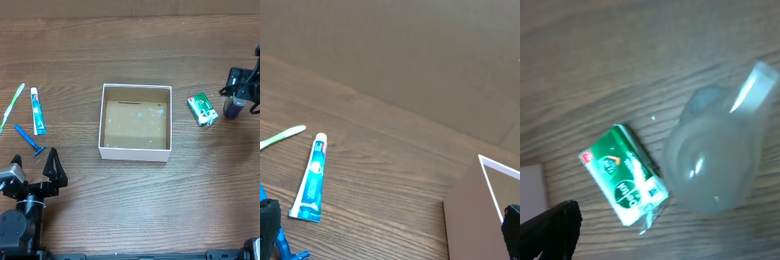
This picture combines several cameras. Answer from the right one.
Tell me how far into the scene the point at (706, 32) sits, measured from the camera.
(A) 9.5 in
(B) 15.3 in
A

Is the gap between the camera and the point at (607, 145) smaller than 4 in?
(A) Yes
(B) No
B

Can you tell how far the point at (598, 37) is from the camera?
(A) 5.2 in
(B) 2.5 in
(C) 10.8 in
C

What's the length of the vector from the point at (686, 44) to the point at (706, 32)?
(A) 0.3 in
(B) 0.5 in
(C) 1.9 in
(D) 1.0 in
D

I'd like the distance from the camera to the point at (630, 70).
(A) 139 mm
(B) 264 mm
B

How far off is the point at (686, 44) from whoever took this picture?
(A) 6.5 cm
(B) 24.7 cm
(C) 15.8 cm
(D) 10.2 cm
B

